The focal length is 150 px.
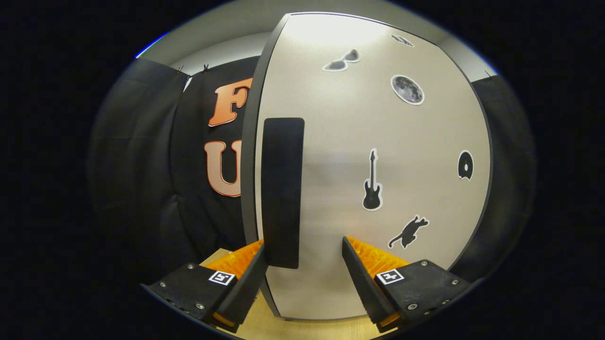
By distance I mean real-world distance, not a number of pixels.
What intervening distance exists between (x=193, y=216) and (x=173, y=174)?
27.7 cm

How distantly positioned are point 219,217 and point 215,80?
2.758 feet

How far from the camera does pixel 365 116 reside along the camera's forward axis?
153mm

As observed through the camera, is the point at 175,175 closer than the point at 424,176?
No

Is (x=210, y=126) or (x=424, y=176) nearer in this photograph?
(x=424, y=176)

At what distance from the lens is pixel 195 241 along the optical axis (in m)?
0.59

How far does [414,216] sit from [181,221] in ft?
3.02

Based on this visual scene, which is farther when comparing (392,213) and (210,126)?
(210,126)

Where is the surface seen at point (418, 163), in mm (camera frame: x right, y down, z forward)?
(134, -17, 151)

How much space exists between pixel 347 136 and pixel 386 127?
0.05 m

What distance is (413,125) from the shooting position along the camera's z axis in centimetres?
14.9

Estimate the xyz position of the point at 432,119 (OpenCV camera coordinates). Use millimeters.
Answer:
(174, -90, 146)

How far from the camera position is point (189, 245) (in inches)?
22.19

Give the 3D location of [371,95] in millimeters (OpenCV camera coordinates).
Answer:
(79, -113, 151)

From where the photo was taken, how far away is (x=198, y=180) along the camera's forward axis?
0.59 meters

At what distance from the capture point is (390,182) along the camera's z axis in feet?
0.51

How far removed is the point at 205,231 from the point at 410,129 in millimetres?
858

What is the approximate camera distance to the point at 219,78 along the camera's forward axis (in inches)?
22.88

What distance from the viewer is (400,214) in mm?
156

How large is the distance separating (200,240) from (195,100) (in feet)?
2.82

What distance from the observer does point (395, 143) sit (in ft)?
0.50
